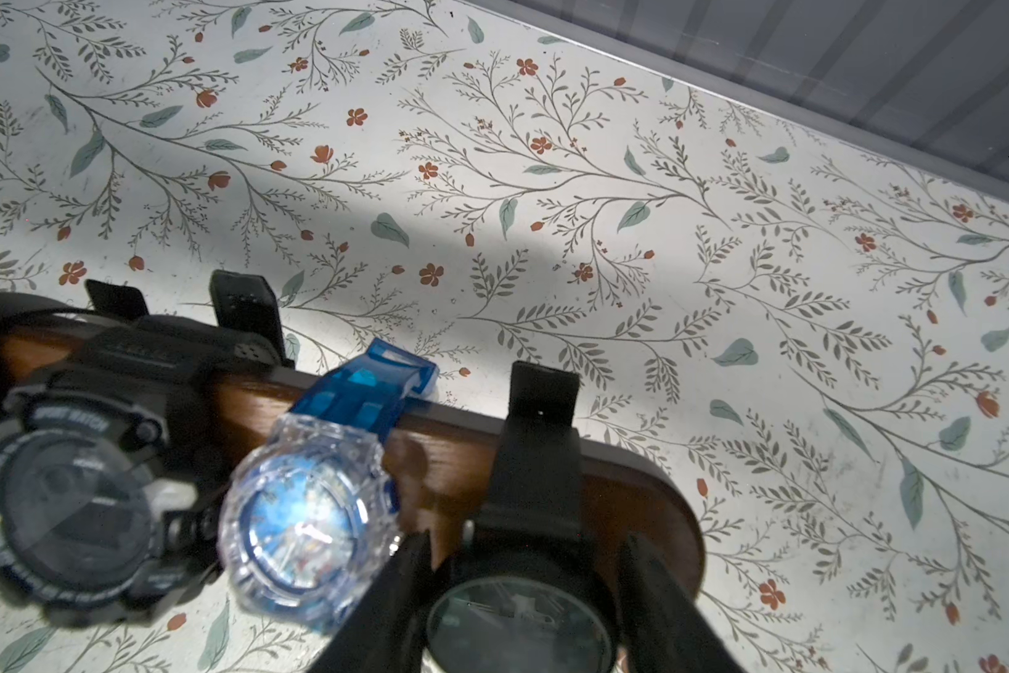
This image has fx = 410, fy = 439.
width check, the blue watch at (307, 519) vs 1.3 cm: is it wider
Yes
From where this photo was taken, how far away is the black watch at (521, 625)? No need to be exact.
About 8 cm
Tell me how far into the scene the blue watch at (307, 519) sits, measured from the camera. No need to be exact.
About 9 cm
